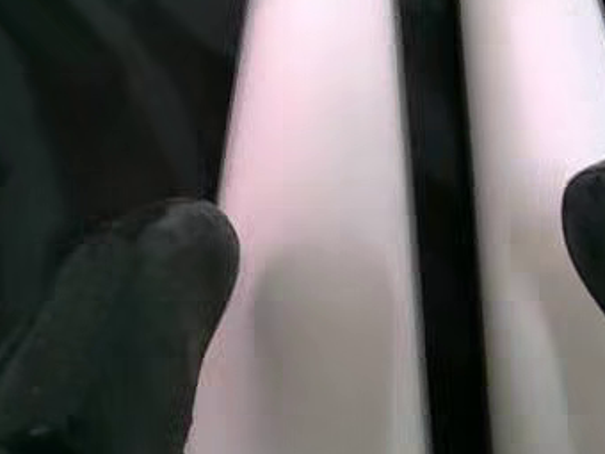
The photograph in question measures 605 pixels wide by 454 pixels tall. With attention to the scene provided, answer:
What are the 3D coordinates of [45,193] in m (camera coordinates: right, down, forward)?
(-0.050, -0.007, 0.141)

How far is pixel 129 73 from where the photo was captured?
0.155 metres

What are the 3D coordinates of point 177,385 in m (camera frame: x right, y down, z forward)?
(-0.013, 0.016, 0.076)

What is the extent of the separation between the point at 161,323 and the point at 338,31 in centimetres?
9.5

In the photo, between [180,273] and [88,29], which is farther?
[88,29]

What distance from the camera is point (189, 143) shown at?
149 mm

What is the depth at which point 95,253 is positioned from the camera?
7.8 cm

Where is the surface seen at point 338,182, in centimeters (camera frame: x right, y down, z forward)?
(0.7, -0.8, 13.0)

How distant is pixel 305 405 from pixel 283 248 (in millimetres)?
26

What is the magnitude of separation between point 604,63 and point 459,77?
0.108 ft

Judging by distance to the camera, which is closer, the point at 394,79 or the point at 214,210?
the point at 214,210

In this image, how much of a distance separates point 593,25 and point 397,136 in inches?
2.36

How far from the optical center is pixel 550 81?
0.479ft

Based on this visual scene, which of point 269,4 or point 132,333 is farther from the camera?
point 269,4

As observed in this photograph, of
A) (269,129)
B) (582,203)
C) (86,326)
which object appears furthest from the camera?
(269,129)

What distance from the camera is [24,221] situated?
0.139 meters

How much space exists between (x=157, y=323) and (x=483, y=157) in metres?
0.093

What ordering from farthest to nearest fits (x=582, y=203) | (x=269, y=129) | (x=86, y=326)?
(x=269, y=129) → (x=582, y=203) → (x=86, y=326)

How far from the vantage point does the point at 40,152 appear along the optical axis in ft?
0.475

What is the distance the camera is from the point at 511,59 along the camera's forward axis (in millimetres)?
152

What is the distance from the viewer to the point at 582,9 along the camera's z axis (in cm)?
16.2

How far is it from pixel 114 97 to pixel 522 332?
0.307 ft

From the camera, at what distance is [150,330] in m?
0.072
